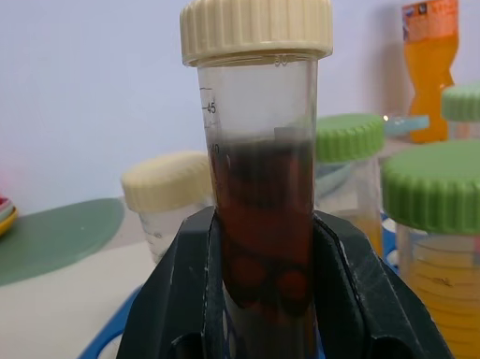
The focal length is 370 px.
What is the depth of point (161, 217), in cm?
14.7
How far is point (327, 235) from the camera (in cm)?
8.1
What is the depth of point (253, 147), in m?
0.08
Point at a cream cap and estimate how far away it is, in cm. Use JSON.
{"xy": [254, 19], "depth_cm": 6.9}
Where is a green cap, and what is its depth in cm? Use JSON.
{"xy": [461, 187], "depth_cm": 8.3}
